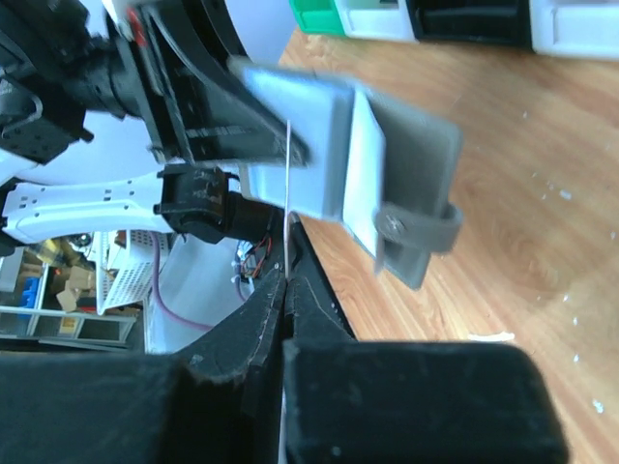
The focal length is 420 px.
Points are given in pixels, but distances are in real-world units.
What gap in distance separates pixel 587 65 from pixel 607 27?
4.9 centimetres

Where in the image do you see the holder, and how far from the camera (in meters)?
(406, 155), 0.207 meters

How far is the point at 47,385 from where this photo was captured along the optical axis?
32 mm

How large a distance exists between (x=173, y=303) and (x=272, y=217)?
0.423 metres

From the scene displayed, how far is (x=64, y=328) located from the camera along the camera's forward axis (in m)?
4.299

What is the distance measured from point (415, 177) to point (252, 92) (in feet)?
0.378

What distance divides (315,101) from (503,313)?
18.9 cm

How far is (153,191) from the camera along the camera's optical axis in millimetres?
487

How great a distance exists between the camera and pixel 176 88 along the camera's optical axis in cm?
25.1

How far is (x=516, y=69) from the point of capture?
0.313 meters

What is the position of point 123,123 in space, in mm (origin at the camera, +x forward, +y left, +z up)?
(715, 325, 190)

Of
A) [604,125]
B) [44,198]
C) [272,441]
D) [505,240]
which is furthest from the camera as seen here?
[44,198]

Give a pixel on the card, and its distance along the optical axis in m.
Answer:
(287, 192), 0.281 m

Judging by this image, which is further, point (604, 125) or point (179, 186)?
point (179, 186)

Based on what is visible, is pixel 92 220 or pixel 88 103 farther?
pixel 92 220

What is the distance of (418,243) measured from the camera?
0.205 m

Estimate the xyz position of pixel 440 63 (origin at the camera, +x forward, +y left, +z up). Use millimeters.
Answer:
(379, -120, 155)

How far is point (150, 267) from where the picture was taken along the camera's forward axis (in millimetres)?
941

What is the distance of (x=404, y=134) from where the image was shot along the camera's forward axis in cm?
20.5
